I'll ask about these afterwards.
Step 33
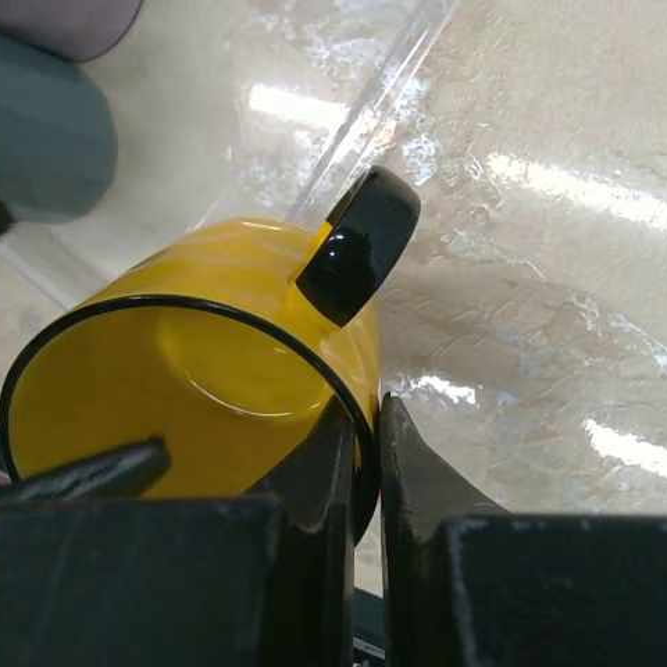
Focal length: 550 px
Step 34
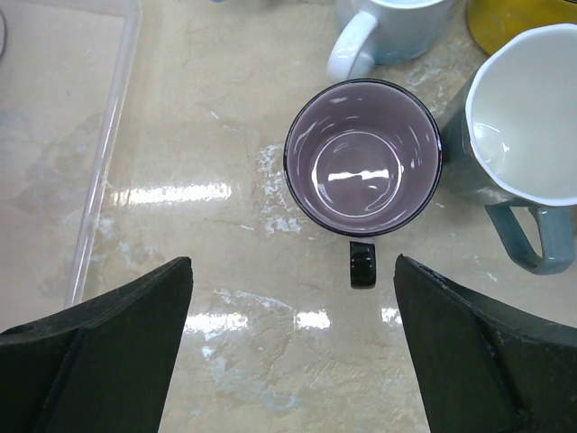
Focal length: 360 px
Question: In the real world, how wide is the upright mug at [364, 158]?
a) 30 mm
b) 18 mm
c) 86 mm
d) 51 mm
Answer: c)

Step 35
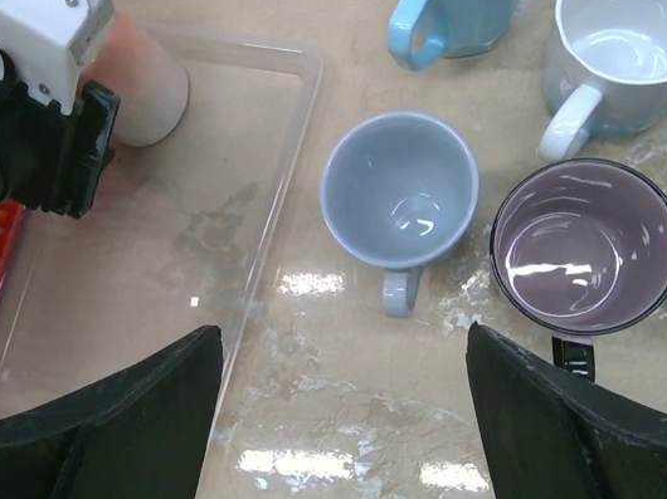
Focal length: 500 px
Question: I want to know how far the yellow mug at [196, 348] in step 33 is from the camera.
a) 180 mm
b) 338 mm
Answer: a)

